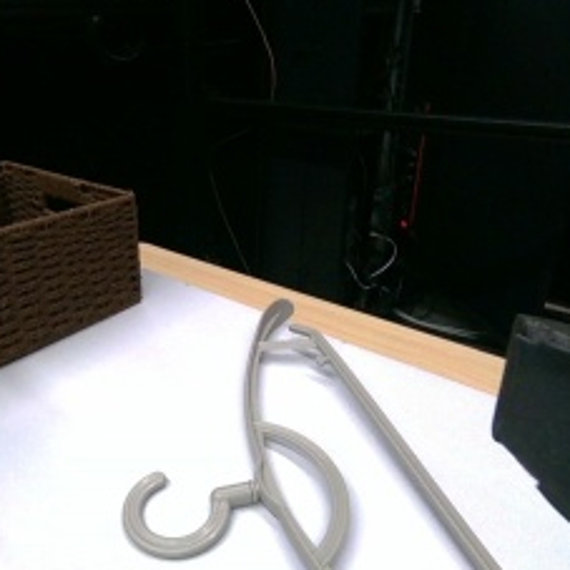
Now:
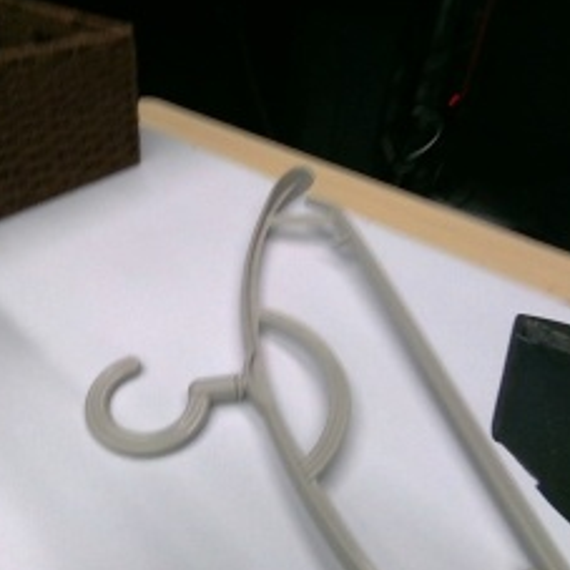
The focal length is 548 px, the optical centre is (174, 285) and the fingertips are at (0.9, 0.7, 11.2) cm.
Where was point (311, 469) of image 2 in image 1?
[323, 557]
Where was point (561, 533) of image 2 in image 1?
out of view
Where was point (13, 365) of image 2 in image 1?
[51, 486]
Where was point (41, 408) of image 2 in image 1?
[82, 521]
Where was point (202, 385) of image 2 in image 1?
[221, 491]
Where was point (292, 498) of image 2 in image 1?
out of view
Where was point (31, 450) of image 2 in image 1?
[78, 559]
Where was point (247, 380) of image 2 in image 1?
[259, 485]
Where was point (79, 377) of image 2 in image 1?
[110, 494]
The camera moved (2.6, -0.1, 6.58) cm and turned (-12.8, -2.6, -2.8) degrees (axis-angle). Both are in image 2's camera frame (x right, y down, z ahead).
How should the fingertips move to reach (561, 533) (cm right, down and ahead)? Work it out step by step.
Match in image 1: out of view, so can't triangulate
Depth by eye ~ 22.9 cm
Right of the camera ~ 16.3 cm
Down from the camera ~ 10.5 cm
Offset = (right, down, depth) - fingertips = (16.3, 10.5, 22.9) - (0.9, 0.7, 11.2) = (15.4, 9.8, 11.7) cm
Between the fingers? no
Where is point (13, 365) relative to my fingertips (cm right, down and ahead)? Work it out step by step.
Match in image 1: (51, 486)
Lens distortion: small
With the camera's turn undone = (51, 486) rotated by (12.8, 2.6, 2.8) degrees = (76, 349)
Disparity in x = 76 - 13 = 63 px
Pixels from centre = 76 - 174 = -98 px
Depth = (focal length * move right - pixels from centre * move ahead) / disparity = (548 * 2.6 - (-98) * 6.58) / 63 = (1424.8 - (-644.84)) / 63 = 2069.64 / 63 = 32.9 cm
Right of the camera = (x - centre x) * depth / focal length = (13 - 174) * 32.9 / 548 = -9.7 cm
Down from the camera = (y - centre y) * depth / focal length = (365 - 285) * 32.9 / 548 = 4.8 cm
Offset = (right, down, depth) - fingertips = (-9.7, 4.8, 32.9) - (0.9, 0.7, 11.2) = (-10.6, 4.1, 21.7) cm
Between the fingers? no
